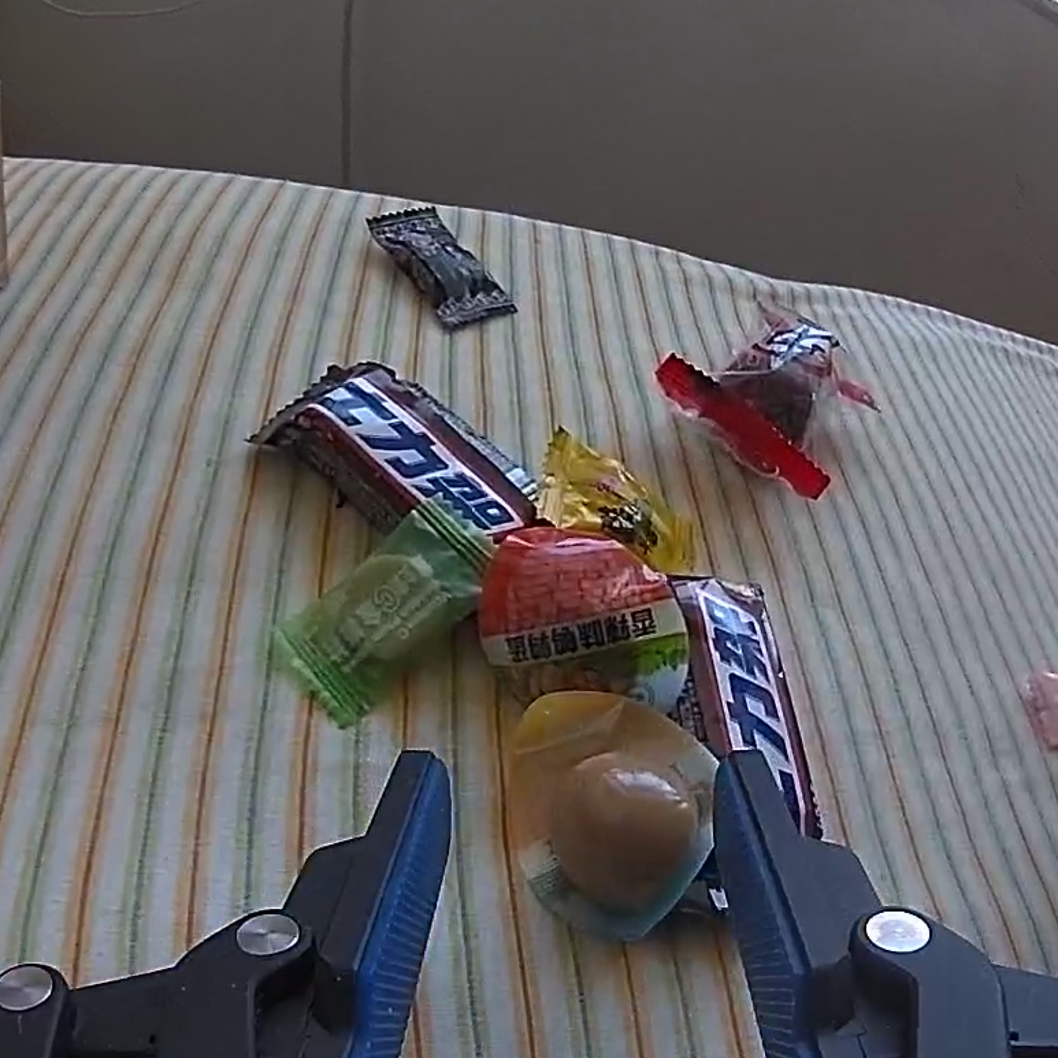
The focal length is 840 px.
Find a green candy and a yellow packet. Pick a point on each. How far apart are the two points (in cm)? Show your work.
Green candy: at (379, 613), depth ≈ 16.2 cm
Yellow packet: at (612, 498), depth ≈ 19.2 cm
Offset across the image ≈ 5.3 cm
Depth offset = 19.2 - 16.2 = 3.0 cm
Straight-line distance = √(offset across the image² + depth offset²) = √(5.3² + 3.0²) = 6.1 cm
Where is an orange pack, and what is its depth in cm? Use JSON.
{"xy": [579, 607], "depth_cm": 16.0}
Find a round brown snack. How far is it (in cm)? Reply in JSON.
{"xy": [620, 832], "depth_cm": 13.6}
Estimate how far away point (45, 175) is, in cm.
23.5
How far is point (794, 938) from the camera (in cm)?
7.7
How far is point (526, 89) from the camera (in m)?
0.564
